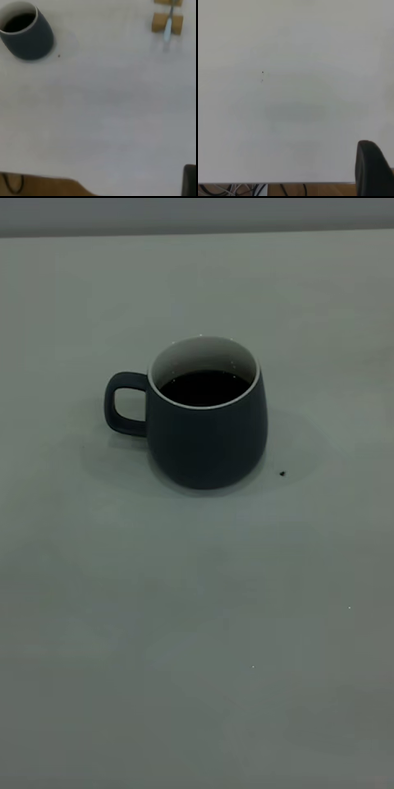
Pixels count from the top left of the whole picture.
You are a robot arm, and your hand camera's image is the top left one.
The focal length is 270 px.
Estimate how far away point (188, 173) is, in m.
0.12
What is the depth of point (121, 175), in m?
0.46
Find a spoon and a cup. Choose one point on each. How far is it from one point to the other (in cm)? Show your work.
Spoon: pixel (168, 28), depth ~ 54.1 cm
Cup: pixel (29, 38), depth ~ 49.2 cm
Gap across the image ~ 25.8 cm
Depth gap = 54.1 - 49.2 = 4.9 cm
Total distance = sqrt(gap across the image**2 + depth gap**2) = sqrt(25.8**2 + 4.9**2) = 26.3 cm
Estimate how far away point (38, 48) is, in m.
0.53
